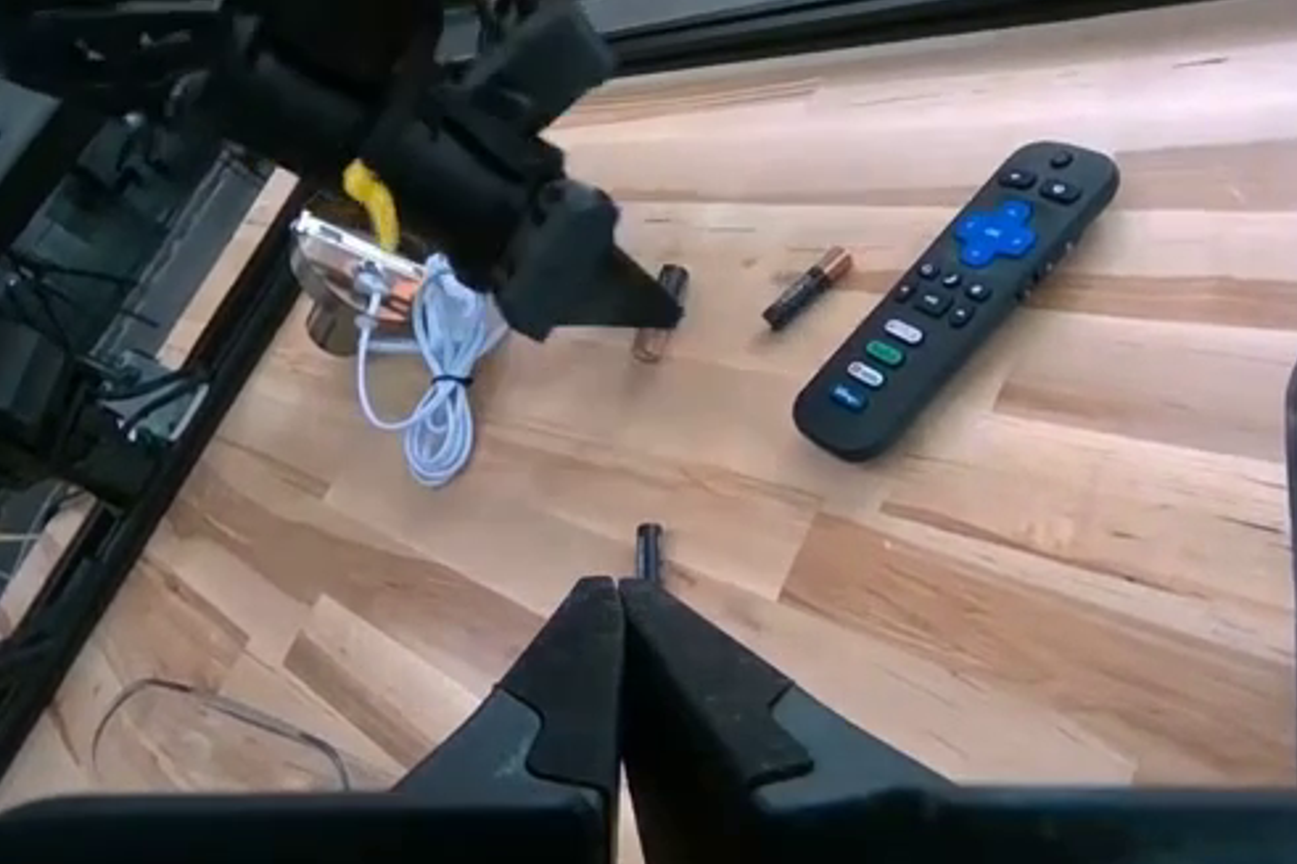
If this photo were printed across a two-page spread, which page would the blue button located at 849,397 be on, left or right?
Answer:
right
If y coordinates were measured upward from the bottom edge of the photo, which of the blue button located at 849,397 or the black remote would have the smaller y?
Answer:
the blue button
